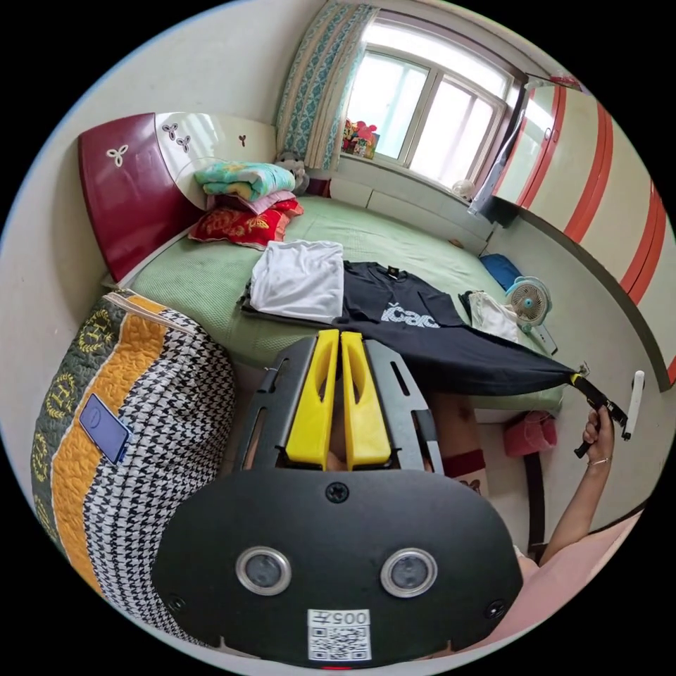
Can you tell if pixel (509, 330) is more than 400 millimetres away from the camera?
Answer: Yes.
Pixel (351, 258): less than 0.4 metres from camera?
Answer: No.
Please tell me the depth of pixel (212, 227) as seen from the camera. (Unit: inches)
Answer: ~31.0 inches.
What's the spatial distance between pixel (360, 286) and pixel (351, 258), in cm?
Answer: ~25.3 centimetres.
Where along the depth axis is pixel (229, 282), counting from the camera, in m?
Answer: ~0.638 metres.
